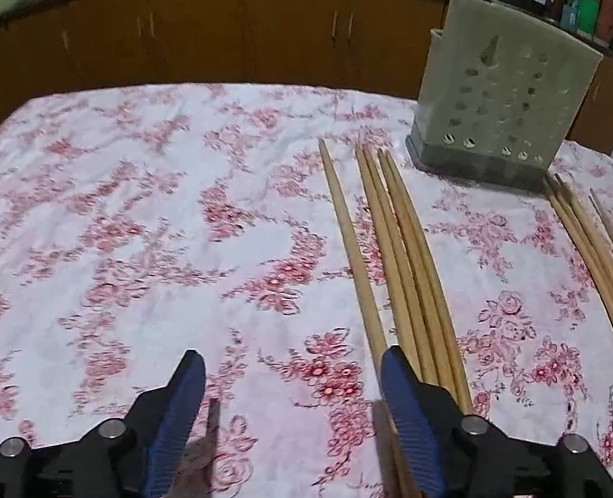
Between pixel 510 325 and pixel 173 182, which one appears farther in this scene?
pixel 173 182

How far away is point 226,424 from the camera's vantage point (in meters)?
0.130

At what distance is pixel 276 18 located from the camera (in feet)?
3.782

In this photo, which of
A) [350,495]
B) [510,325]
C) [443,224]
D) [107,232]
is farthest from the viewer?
[443,224]

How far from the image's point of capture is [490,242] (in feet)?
0.728

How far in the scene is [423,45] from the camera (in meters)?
1.206

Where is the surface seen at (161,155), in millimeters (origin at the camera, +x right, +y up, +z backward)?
(-111, 73, -261)

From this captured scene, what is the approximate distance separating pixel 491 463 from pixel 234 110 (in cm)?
33.5

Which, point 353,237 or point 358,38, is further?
point 358,38

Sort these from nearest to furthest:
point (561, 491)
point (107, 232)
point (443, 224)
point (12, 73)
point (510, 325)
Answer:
1. point (561, 491)
2. point (510, 325)
3. point (107, 232)
4. point (443, 224)
5. point (12, 73)

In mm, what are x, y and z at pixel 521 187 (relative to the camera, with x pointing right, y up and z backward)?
(191, 56, -281)

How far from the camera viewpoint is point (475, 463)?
0.201 ft

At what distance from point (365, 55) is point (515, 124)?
119.9 centimetres

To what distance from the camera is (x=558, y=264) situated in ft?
0.706

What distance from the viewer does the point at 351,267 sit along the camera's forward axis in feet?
0.644

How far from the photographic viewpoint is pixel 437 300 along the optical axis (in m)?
0.180

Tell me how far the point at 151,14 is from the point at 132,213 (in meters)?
1.347

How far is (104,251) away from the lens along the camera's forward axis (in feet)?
0.616

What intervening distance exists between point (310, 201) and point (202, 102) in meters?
0.187

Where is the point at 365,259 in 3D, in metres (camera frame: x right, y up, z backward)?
(0.033, -0.006, -0.202)

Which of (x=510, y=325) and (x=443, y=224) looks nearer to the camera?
(x=510, y=325)

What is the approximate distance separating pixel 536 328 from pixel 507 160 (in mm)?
153

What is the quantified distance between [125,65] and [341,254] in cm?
150.9
